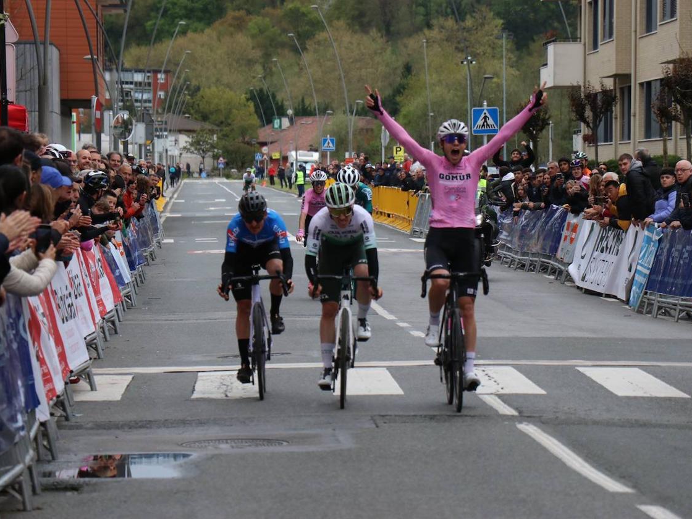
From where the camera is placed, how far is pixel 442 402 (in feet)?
34.3

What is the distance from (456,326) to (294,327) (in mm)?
6126

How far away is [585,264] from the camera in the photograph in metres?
21.3

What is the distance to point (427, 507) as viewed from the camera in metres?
6.92

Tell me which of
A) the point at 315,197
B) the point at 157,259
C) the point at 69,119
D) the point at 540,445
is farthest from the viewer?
the point at 69,119

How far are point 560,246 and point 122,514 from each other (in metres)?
17.3

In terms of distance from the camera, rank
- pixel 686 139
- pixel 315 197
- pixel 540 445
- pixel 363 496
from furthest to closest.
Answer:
pixel 686 139
pixel 315 197
pixel 540 445
pixel 363 496

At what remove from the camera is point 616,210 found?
1993 centimetres

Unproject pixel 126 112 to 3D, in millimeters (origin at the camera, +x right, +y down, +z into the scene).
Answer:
(-7925, -5317, 50146)

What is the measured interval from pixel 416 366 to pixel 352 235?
2191 mm

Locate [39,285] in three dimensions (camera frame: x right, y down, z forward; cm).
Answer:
(-162, 14, 732)

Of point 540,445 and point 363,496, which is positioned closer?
point 363,496

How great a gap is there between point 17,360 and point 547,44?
48.9 metres

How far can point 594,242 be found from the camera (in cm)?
2104

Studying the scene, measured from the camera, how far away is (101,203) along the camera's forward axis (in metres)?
15.8

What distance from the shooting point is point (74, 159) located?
16790 mm

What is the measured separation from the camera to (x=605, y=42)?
48.3 m

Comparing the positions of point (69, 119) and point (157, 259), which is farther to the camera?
point (69, 119)

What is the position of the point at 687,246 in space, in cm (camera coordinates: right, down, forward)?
(421, -16, 1713)

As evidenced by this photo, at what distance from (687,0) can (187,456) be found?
33670mm

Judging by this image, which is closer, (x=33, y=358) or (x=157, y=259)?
(x=33, y=358)

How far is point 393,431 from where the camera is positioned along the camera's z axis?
9.18 meters

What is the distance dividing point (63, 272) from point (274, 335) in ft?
14.3
